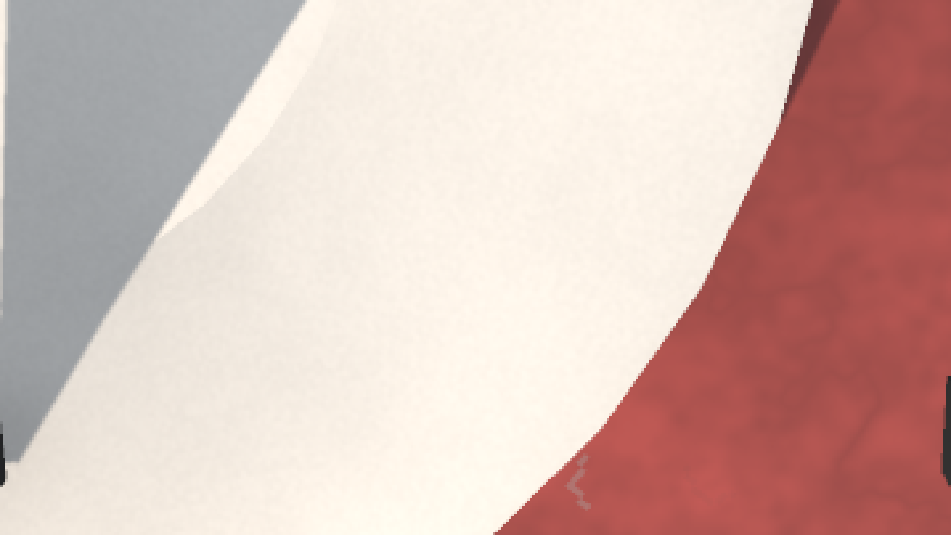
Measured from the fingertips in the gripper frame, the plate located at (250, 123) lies 2.1 cm left, 2.8 cm up and 0.7 cm forward.
